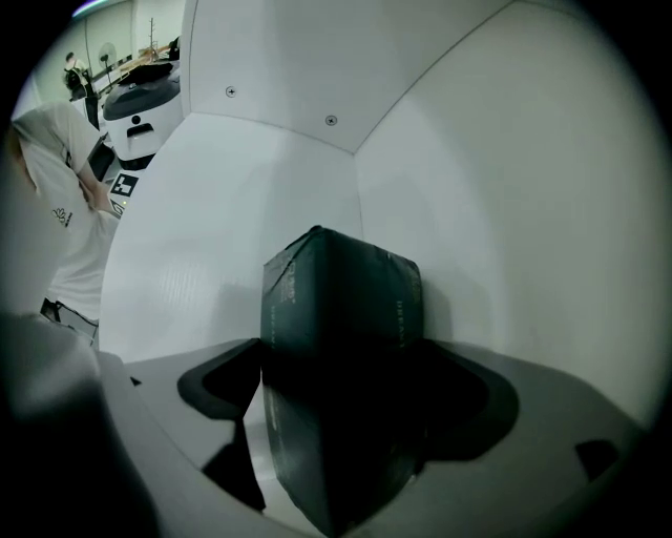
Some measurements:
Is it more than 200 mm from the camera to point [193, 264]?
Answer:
No.
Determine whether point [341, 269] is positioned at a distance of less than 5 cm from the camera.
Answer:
No.
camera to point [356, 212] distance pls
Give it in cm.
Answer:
18.5
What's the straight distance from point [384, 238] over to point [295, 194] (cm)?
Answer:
10.0
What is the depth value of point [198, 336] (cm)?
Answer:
8.9
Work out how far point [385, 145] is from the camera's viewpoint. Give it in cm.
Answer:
14.8
